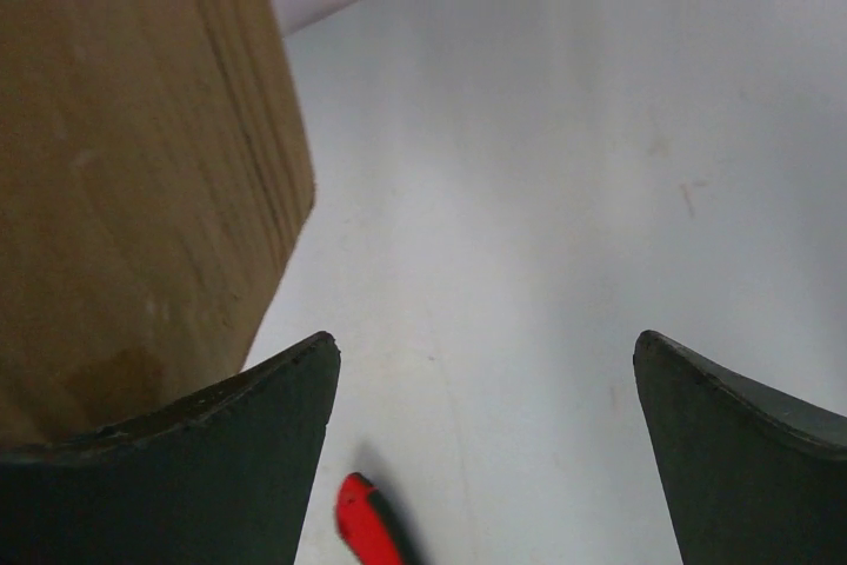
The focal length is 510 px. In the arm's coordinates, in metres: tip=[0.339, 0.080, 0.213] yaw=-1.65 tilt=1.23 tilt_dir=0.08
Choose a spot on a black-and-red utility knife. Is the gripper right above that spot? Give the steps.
Black-and-red utility knife: pixel (369, 529)
Going straight down, the gripper lands at: (616, 399)
Gap right in the image ≈ -0.169 m
Gap up in the image ≈ -0.083 m
Image right, in the arm's axes = (cos(yaw), sin(yaw)) = (cos(-1.65), sin(-1.65)) = (-0.079, -0.997)
Image up, in the arm's axes = (-sin(yaw), cos(yaw)) = (0.997, -0.079)
Move = gap right · image right + gap up · image up = -0.169 · (-0.079, -0.997) + (-0.083) · (0.997, -0.079) = (-0.069, 0.175) m
Goal = tip + move = (0.339, 0.080) + (-0.069, 0.175) = (0.270, 0.255) m
Distance to move = √((-0.069)² + 0.175²) = 0.188 m
Lined up (within 0.02 m)? 0.188 ≥ 0.02, so no
